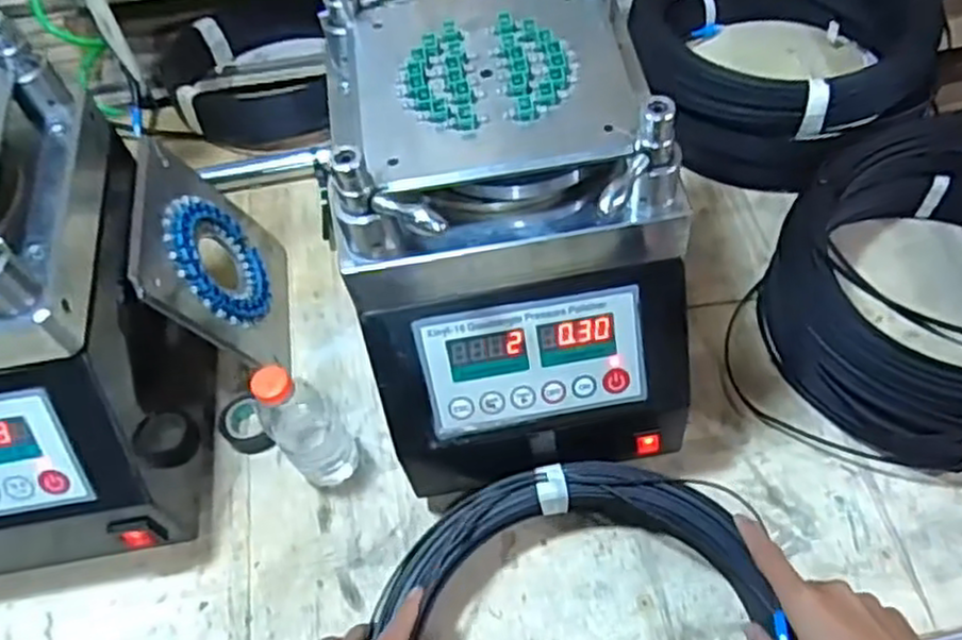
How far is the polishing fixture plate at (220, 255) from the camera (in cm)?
67.0
